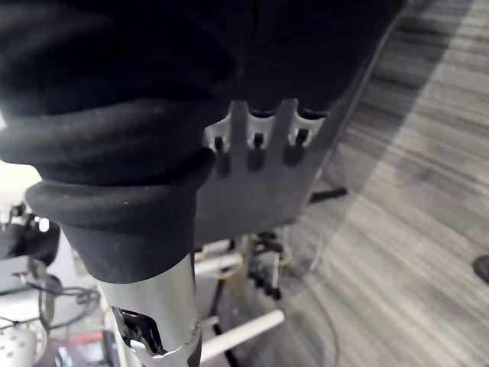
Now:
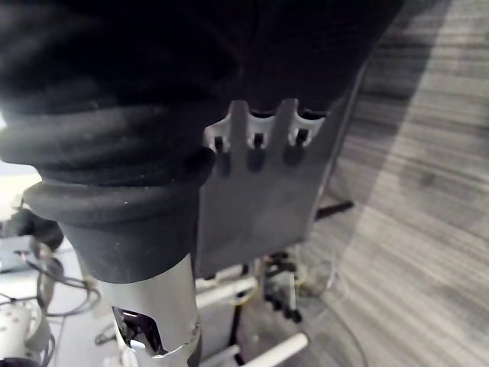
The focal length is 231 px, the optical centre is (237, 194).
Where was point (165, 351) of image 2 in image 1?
on the gripper
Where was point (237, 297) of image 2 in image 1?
[221, 271]
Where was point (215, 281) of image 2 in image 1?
[202, 254]
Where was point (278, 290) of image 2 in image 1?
[262, 269]
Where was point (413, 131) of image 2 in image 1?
[418, 124]
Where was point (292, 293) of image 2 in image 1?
[275, 272]
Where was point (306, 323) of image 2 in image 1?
[284, 301]
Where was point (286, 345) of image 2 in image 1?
[264, 319]
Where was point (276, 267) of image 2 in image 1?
[262, 247]
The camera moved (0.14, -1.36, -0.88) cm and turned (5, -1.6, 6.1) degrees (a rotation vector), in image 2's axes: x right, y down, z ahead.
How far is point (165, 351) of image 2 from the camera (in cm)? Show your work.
In image 1: it moves with the camera, so can't triangulate
Depth ≈ 11.0 cm
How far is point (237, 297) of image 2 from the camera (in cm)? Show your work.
In image 1: (221, 271)
Lens distortion: small
Without the rotation = (221, 271) rotated by (-5, 1.6, -6.1) degrees = (237, 295)
Parallax in y = 295 - 297 = -2 px, too small to triangulate
Depth ≈ 123.4 cm
